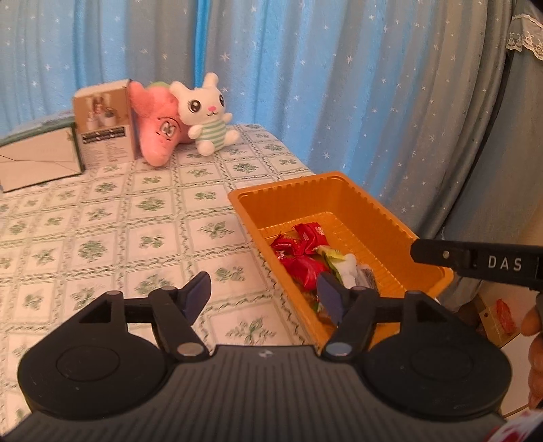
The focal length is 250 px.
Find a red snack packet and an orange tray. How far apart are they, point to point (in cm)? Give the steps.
Red snack packet: at (310, 232), depth ≈ 36.5 cm
Orange tray: at (357, 224), depth ≈ 40.2 cm
Gap in the image plane ≈ 8.8 cm
Depth gap = 40.2 - 36.5 = 3.7 cm
Distance = sqrt(gap in the image plane^2 + depth gap^2) = sqrt(8.8^2 + 3.7^2) = 9.5 cm
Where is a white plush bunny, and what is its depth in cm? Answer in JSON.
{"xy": [200, 105], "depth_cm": 50.9}
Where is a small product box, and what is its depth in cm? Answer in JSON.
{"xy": [104, 123], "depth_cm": 45.8}
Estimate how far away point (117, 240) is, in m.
0.346
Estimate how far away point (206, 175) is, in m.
0.507
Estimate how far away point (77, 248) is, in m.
0.321
